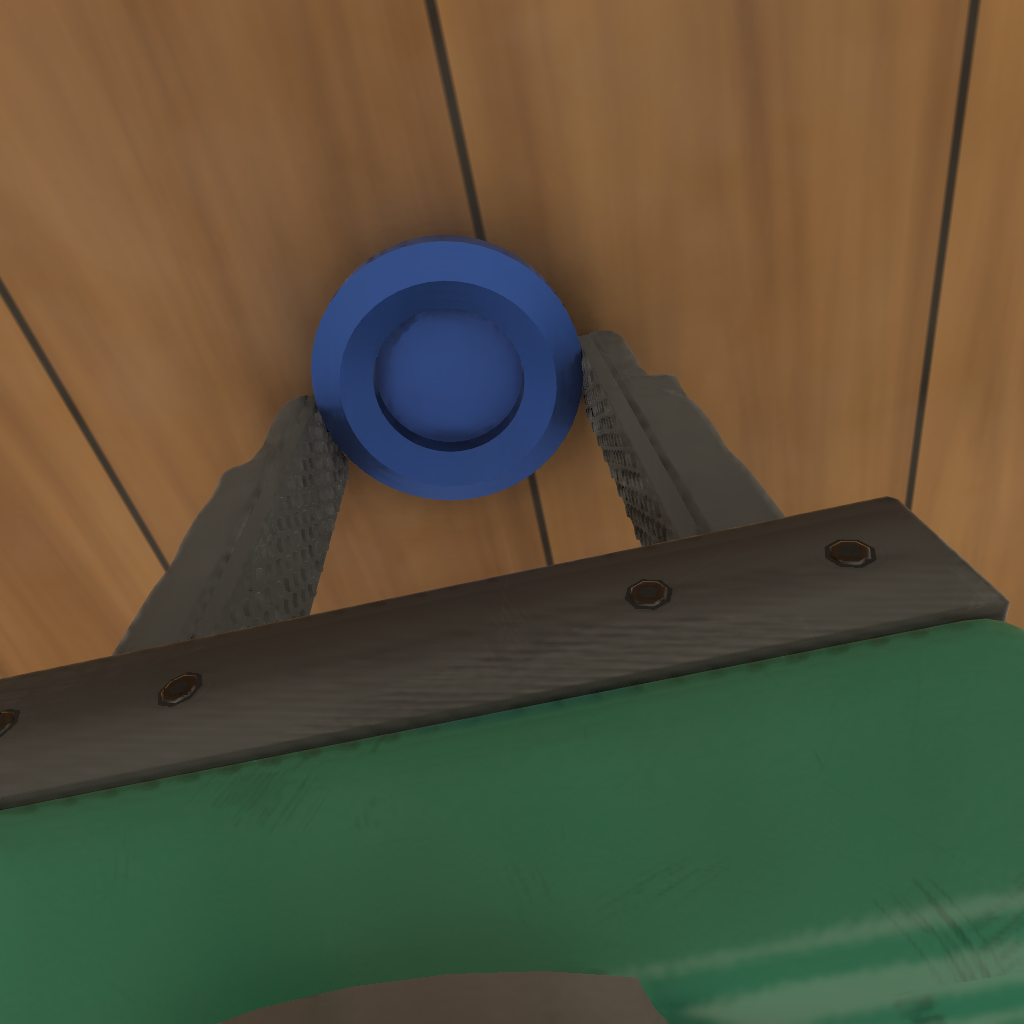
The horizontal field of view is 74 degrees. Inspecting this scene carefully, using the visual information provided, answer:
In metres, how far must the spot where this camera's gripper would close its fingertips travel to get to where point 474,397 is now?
0.006

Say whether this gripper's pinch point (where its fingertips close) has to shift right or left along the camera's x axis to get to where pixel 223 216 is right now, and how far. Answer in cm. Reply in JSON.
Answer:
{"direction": "left", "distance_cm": 5.6}

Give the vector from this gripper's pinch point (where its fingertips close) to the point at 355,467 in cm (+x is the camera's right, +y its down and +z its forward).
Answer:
(-3.2, 1.5, 2.0)

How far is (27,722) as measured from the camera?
2.86 inches

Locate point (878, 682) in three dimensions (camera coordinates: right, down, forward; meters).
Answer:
(0.029, 0.014, 0.054)

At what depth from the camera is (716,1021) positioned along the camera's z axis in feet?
0.128

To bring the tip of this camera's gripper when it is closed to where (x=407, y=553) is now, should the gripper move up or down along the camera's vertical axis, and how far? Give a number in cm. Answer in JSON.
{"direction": "down", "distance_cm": 4.2}

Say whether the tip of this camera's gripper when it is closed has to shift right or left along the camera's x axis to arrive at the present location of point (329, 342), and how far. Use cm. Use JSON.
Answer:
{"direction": "left", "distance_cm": 2.9}

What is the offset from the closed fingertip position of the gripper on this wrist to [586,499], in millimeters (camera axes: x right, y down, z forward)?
(38, 25, 32)

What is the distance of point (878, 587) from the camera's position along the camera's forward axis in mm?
64

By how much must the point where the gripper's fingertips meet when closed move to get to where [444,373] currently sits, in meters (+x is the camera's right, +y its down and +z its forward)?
(-0.003, -0.007, -0.007)

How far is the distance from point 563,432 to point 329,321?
2.54 inches

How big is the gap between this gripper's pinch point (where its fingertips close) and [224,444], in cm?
7.1

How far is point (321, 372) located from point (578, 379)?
0.064 metres

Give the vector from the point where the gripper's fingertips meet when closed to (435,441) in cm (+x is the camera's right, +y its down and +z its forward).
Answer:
(-0.6, 0.9, 0.2)

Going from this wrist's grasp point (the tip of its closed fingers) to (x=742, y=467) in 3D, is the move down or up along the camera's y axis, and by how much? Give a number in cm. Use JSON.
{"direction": "down", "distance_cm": 2.2}

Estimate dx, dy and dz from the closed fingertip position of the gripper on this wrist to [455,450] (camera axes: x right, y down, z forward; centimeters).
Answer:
(-0.1, 1.2, -0.1)

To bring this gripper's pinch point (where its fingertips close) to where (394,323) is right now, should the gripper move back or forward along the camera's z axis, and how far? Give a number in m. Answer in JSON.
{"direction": "back", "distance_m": 0.021}

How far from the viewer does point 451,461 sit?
0.181 meters

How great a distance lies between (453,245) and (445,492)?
6.3 cm
